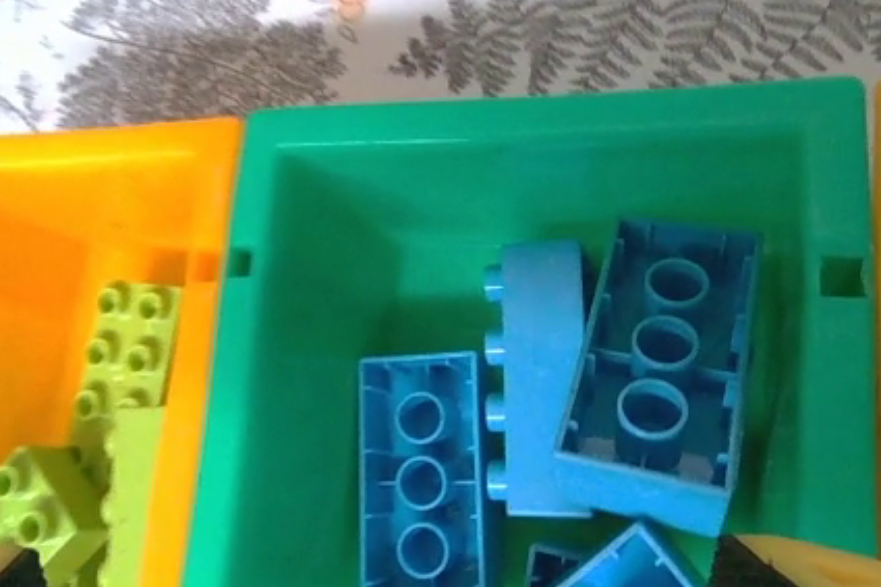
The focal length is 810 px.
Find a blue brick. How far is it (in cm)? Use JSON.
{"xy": [540, 283], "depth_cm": 19.2}
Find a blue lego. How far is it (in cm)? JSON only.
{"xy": [430, 521], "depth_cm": 20.1}
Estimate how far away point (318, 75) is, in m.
0.271
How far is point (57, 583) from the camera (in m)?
0.228
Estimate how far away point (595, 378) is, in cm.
17.0
